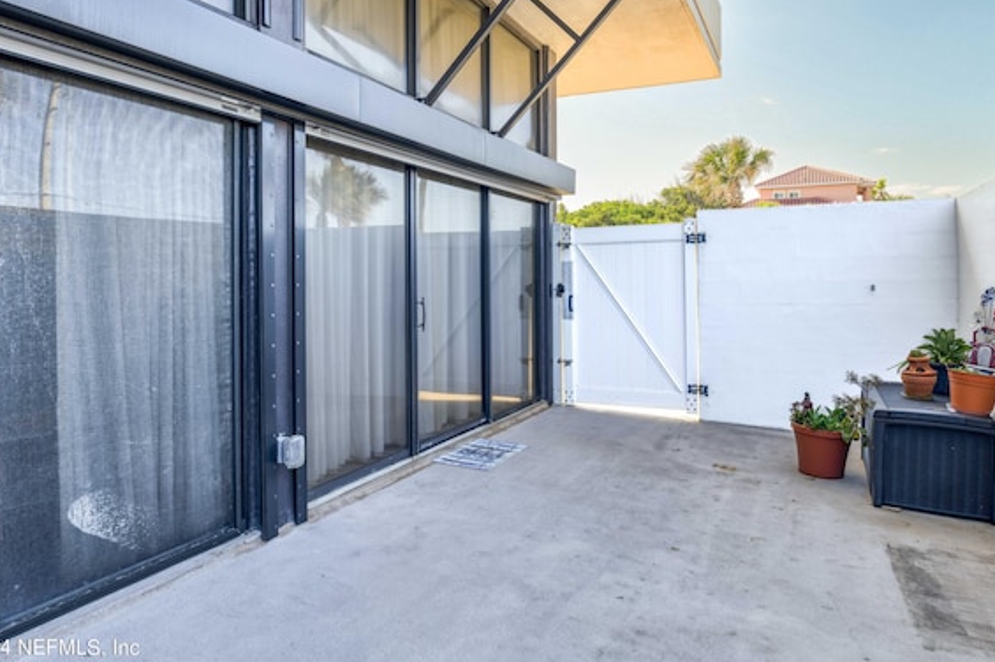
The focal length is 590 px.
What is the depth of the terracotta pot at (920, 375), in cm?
356.9
